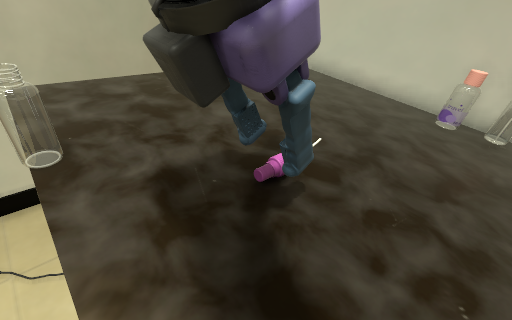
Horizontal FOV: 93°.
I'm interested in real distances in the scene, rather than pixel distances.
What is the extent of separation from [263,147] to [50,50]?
1008 mm

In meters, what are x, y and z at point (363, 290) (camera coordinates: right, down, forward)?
(0.073, 0.089, 0.167)

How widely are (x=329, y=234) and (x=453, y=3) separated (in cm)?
47.5

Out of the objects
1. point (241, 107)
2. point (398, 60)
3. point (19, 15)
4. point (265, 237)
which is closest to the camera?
point (265, 237)

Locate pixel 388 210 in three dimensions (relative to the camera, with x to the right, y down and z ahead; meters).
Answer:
(0.127, 0.048, 0.235)

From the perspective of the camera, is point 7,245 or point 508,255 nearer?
point 508,255

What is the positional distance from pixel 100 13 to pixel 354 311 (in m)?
1.186

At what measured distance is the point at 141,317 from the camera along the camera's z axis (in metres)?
0.137

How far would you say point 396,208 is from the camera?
0.239 m

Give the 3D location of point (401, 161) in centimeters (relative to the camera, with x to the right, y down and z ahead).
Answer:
(18.6, 0.2, 31.4)

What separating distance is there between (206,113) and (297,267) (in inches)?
9.91

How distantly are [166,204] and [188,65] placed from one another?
131 mm

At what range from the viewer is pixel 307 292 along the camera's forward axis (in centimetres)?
16.1

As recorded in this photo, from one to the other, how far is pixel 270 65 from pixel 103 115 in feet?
0.939

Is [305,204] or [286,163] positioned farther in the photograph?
[305,204]

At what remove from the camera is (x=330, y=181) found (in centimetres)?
26.1

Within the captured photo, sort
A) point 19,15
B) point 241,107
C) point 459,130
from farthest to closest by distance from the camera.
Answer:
point 19,15, point 459,130, point 241,107

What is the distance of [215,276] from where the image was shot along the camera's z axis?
0.161m

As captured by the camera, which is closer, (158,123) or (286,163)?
(286,163)

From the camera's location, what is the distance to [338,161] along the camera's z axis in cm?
29.5

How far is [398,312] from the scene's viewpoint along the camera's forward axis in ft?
0.517

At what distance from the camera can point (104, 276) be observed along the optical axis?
0.152 metres

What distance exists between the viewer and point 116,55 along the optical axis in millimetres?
1019
